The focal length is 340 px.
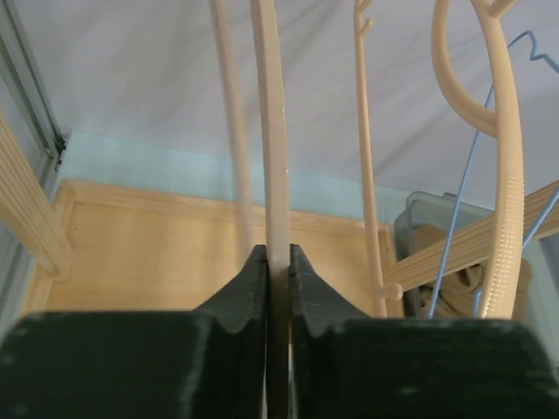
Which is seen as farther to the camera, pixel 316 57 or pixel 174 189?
pixel 174 189

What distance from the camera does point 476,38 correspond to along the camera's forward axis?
423 millimetres

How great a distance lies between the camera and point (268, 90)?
0.422ft

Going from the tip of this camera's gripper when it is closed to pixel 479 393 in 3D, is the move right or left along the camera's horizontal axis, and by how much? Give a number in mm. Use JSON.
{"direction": "right", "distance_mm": 19}

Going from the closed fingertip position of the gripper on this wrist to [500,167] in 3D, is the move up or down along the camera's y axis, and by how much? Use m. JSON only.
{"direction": "up", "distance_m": 0.034}

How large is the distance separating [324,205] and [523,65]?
0.389 meters

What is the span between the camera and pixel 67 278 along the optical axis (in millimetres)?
481

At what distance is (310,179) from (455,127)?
28.4 cm

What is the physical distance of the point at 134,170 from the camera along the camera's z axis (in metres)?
0.592

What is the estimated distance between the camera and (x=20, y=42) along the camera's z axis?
1.373ft

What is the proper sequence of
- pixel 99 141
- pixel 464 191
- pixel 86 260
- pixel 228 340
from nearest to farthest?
pixel 228 340 → pixel 86 260 → pixel 99 141 → pixel 464 191

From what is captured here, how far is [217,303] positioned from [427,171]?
70.3 cm

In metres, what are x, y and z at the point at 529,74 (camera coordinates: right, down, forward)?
(0.349, -0.186, 0.474)

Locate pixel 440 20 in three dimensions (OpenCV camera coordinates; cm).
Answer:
(9.2, -10.8, 19.6)

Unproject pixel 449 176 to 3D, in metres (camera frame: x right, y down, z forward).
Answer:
(0.359, -0.065, 0.726)

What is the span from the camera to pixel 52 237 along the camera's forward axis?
1.276ft

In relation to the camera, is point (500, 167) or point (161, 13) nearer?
point (500, 167)

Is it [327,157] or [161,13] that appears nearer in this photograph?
[161,13]

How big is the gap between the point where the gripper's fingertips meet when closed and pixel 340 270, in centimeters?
51.3

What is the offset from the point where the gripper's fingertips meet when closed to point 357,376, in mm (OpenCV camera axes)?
(10, 0, -115)

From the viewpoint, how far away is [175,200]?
54.7cm

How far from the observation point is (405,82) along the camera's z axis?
1.593 ft

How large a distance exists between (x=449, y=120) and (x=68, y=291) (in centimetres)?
64.6

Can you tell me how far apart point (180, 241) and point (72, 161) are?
22.6 centimetres

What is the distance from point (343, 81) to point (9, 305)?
1.829ft

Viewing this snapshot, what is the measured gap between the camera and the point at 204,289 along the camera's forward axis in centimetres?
54.3

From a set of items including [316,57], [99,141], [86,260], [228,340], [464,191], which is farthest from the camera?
[464,191]
